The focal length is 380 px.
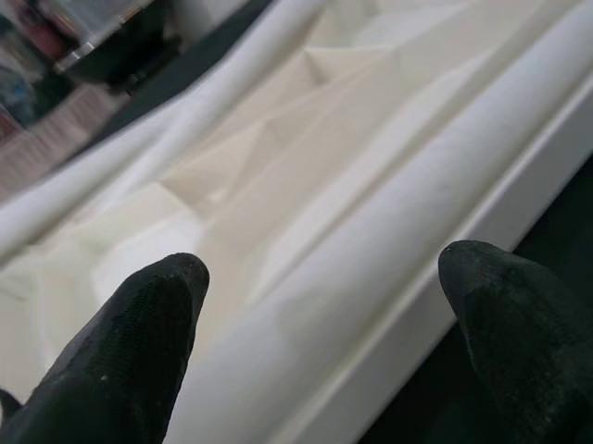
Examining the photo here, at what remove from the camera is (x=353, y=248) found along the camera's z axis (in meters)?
0.121

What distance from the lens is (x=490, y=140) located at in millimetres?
133

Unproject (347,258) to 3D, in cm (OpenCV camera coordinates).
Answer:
(1.5, 1.2, 12.0)

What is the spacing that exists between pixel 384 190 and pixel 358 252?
0.027 m

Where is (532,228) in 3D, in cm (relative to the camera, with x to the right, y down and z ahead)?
(9.7, 0.3, 15.7)

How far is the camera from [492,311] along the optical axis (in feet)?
0.252

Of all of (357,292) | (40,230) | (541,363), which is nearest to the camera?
(541,363)

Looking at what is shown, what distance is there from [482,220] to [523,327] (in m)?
0.067

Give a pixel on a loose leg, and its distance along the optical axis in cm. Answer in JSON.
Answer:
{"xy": [371, 269], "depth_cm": 11.8}

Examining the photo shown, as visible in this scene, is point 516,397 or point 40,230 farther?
point 40,230

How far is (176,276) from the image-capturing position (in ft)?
0.273

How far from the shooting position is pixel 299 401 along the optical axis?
0.109 meters

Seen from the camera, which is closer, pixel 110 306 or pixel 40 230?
pixel 110 306

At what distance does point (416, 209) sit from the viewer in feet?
0.410

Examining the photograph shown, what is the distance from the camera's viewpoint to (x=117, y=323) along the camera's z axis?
66 mm

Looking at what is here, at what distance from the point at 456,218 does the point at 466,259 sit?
4.4cm

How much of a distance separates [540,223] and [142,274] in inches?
6.13

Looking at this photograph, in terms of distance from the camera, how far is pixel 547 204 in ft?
0.496
